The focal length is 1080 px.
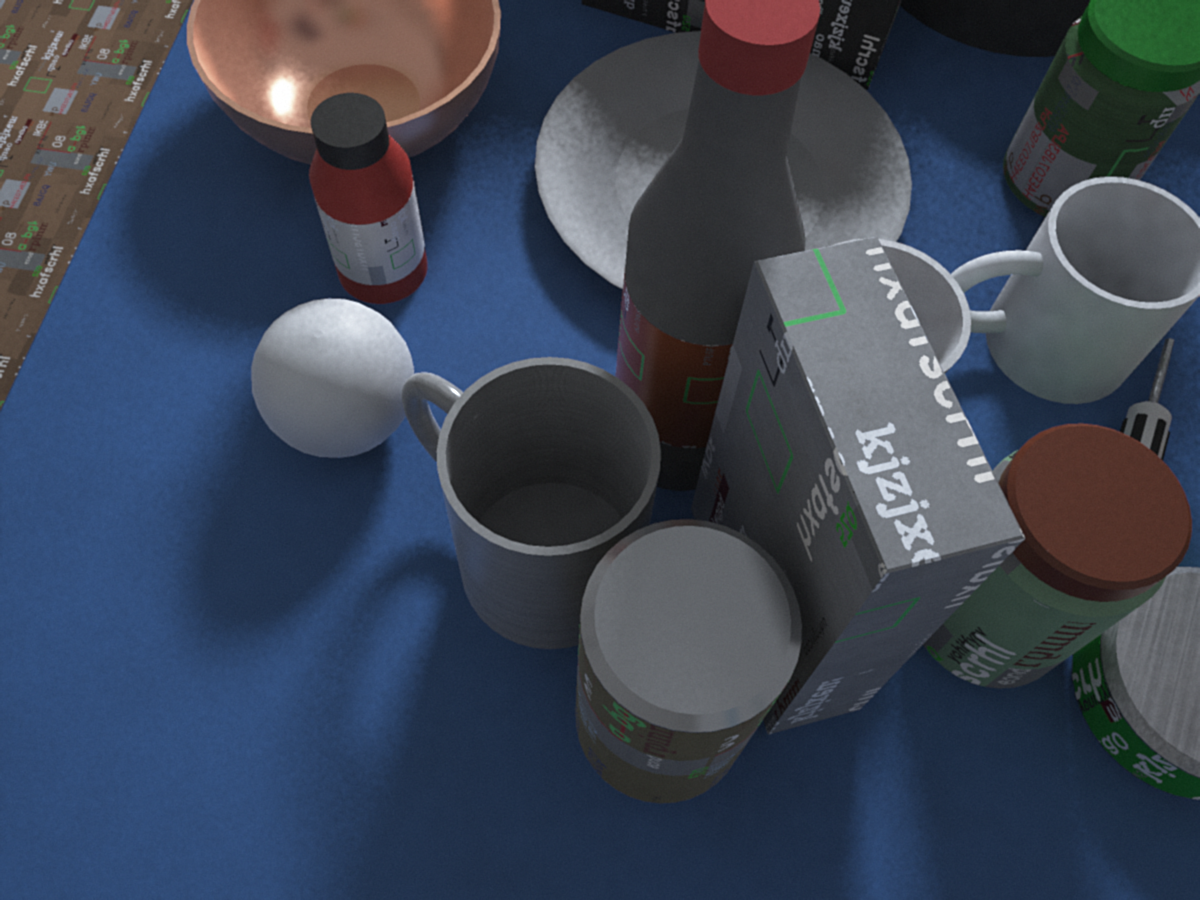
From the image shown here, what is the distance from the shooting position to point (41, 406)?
481mm

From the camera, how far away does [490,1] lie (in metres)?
0.532

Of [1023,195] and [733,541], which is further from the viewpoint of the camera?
[1023,195]

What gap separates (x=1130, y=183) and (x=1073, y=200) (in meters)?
0.024

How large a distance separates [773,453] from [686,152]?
0.314 feet

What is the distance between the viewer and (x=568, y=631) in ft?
1.375

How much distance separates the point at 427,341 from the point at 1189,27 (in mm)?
364

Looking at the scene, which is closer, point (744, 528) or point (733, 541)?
point (733, 541)

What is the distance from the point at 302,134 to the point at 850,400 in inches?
12.11

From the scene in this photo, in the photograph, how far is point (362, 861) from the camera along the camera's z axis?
39.7 centimetres

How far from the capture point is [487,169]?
554 mm

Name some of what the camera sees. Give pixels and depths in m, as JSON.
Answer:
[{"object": "jar", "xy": [1069, 554], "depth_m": 0.341}]

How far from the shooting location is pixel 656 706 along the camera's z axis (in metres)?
0.304

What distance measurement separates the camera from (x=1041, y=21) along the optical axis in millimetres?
583

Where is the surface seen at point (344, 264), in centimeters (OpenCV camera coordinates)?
(-11.7, -8.5, 49.2)

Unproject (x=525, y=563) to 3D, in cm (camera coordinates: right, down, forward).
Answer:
(-2.5, 3.8, 35.6)

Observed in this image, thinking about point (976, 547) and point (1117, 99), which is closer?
point (976, 547)

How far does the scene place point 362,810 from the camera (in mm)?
405
